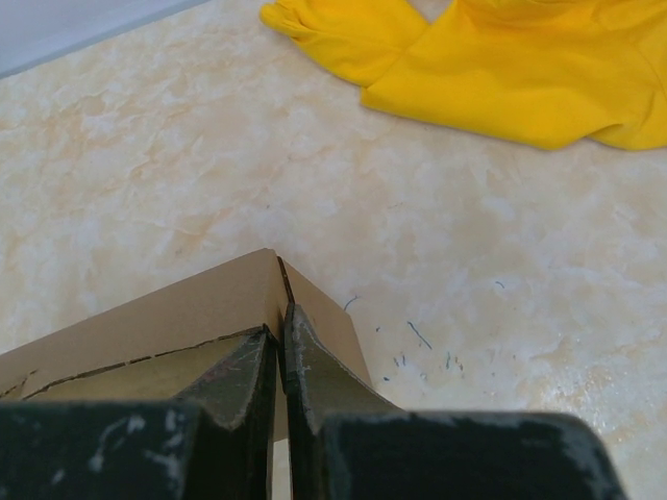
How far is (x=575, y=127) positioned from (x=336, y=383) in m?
0.305

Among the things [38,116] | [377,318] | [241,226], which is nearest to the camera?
[377,318]

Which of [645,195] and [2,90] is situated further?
[2,90]

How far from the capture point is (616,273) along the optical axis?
31.4 centimetres

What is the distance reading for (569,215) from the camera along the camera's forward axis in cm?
33.0

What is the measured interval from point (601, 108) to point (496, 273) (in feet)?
0.419

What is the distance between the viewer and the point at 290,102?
1.313ft

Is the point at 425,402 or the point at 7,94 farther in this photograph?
the point at 7,94

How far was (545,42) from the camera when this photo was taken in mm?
353

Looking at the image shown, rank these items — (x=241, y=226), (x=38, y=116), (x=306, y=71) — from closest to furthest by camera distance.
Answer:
(x=241, y=226) → (x=306, y=71) → (x=38, y=116)

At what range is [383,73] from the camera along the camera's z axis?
352 millimetres

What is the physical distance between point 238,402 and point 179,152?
1.236 ft

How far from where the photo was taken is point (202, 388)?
80 mm

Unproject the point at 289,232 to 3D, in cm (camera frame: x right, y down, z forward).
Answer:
(-3.7, -1.4, 36.6)

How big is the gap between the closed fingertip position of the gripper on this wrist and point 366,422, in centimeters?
11.7

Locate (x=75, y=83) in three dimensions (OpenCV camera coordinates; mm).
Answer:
(-277, -179, 460)

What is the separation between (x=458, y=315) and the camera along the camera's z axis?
12.79 inches

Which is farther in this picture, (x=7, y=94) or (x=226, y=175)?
(x=7, y=94)

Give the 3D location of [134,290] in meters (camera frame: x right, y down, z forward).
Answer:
(-0.173, 0.035, 0.378)

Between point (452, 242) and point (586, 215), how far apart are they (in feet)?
0.299

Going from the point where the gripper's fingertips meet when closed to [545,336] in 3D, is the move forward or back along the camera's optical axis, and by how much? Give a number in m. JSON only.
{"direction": "forward", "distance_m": 0.163}

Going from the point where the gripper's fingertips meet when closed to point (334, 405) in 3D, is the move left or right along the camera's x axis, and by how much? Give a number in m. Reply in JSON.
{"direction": "right", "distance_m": 0.017}

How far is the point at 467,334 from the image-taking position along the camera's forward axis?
320 millimetres

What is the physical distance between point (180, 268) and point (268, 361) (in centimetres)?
30.4

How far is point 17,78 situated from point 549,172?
55.4 centimetres

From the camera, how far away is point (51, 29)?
46.6cm

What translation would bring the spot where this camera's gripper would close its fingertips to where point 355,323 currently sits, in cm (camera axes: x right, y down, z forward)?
(3.3, 3.3, 18.8)
